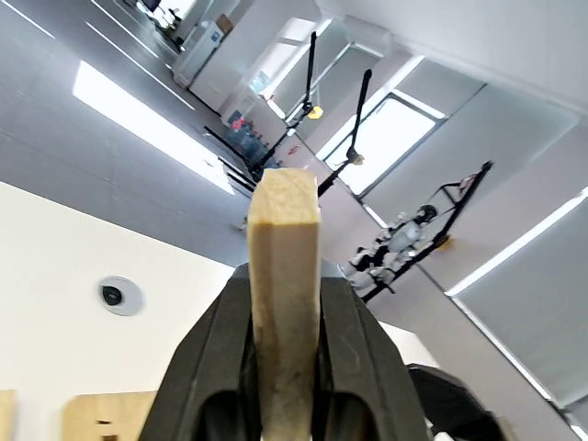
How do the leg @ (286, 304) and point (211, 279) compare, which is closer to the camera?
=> leg @ (286, 304)
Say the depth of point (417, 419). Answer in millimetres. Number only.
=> 48
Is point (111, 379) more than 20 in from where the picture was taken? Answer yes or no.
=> No.
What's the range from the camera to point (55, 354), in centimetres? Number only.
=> 26.1
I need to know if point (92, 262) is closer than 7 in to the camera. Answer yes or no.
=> No.
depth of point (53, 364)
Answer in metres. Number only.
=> 0.254
